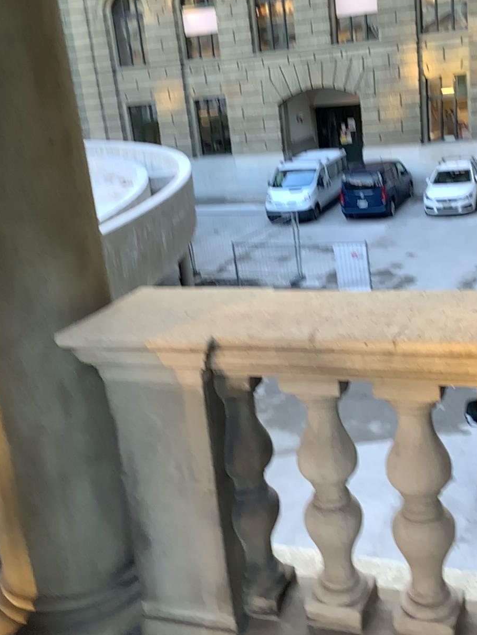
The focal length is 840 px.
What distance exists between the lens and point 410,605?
198cm

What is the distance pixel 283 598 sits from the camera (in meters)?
2.16

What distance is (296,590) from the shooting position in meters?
2.16

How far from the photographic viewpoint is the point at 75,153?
2.10 metres

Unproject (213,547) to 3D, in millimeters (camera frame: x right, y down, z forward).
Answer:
(-62, 568, 2088)

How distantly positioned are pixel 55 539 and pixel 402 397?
40.6 inches

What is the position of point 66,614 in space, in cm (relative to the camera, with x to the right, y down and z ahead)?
(-45, 79, 228)

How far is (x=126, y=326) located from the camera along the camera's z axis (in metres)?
1.98

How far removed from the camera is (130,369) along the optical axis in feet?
6.49

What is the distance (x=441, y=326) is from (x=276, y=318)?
1.19 feet

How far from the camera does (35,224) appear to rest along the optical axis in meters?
2.03

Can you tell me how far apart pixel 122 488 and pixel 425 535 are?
0.80 metres

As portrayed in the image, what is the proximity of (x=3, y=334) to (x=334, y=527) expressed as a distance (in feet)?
3.05

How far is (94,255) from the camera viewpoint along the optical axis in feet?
7.14

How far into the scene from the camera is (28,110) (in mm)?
1962

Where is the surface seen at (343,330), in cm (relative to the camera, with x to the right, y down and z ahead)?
(22, 3, 178)

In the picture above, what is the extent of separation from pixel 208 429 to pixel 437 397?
544mm
